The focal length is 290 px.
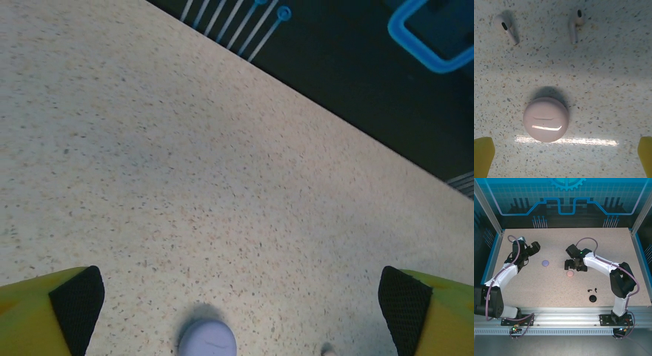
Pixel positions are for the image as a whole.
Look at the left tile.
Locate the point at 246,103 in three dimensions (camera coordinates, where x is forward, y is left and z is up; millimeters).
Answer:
(395, -13, 101)

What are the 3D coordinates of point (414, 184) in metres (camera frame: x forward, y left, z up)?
(0.543, -0.337, -0.013)

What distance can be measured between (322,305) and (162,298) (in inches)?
7.29

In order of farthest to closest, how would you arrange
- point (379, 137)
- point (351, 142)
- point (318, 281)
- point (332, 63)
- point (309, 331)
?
point (379, 137)
point (351, 142)
point (332, 63)
point (318, 281)
point (309, 331)

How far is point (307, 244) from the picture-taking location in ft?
1.150

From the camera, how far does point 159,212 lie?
0.901 ft

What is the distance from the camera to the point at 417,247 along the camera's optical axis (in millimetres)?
465

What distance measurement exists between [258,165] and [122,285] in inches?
7.96

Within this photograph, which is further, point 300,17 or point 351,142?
point 351,142

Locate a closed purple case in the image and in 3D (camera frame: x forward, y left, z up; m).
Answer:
(207, 340), at (0.231, 0.024, -0.131)

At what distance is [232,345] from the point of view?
240mm

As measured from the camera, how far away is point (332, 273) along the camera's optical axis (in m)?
0.352

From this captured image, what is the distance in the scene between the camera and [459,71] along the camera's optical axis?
40.3cm

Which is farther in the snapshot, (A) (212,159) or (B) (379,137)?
(B) (379,137)

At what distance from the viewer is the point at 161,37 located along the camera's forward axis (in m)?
0.364

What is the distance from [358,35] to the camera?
1.254 ft

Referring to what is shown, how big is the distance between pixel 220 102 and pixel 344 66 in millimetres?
200

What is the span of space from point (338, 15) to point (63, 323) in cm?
41.8
